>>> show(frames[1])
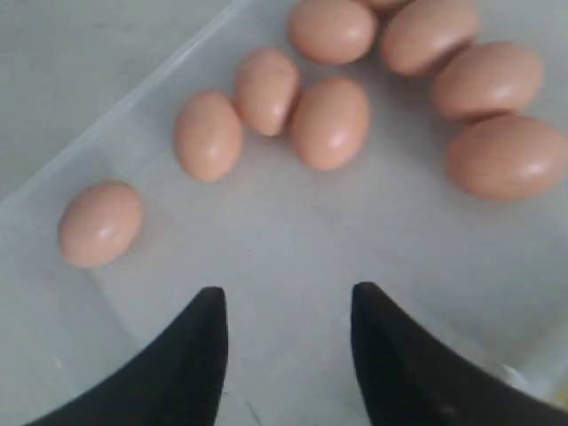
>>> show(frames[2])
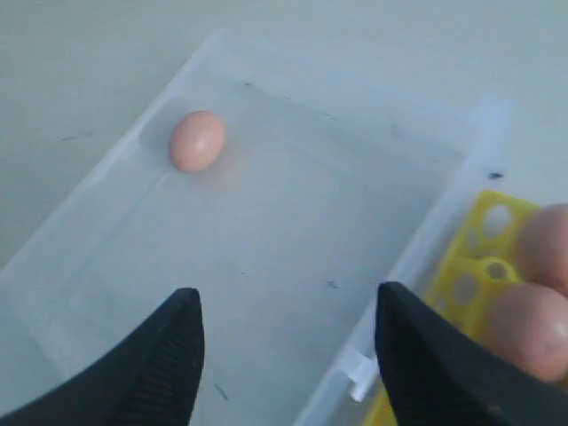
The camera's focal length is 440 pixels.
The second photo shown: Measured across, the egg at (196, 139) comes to 4.4 centimeters.
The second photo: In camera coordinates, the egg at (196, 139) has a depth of 34.8 centimeters.
